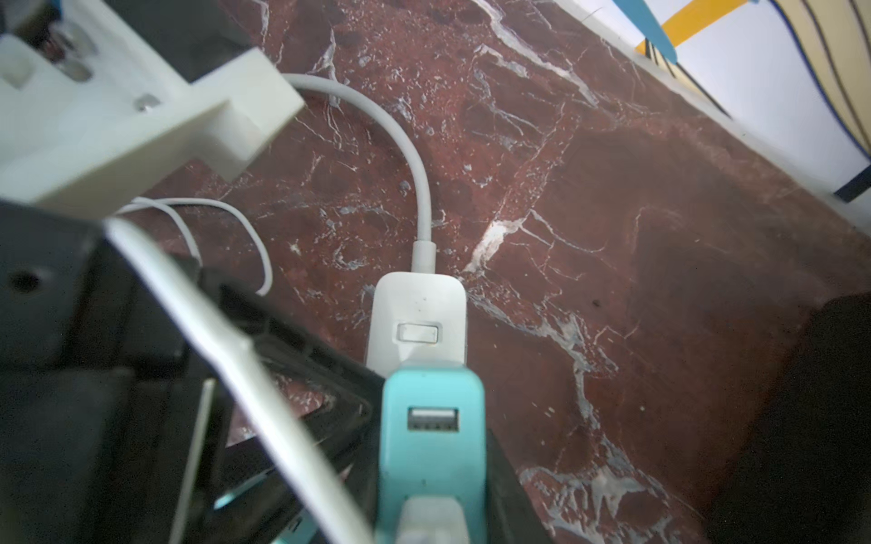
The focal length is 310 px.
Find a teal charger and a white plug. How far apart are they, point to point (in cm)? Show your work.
Teal charger: pixel (433, 422), depth ≈ 7.4 cm
White plug: pixel (418, 307), depth ≈ 12.9 cm
Offset across the image ≈ 2.0 cm
Depth offset = 12.9 - 7.4 = 5.5 cm
Distance = √(offset across the image² + depth offset²) = √(2.0² + 5.5²) = 5.9 cm
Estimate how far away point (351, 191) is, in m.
0.17
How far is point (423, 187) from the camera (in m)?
0.16
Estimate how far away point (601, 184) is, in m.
0.18
